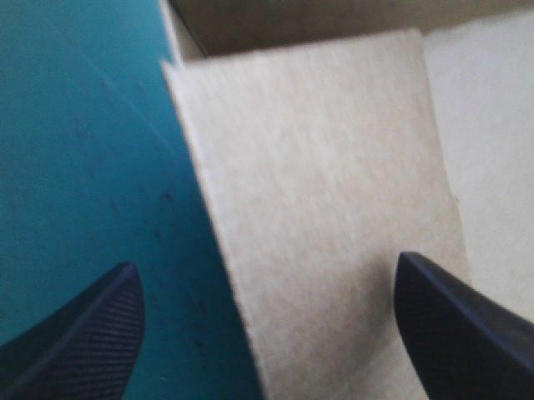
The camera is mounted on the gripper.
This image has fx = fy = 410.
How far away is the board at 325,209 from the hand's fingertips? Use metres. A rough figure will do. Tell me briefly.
That's about 0.03 metres.
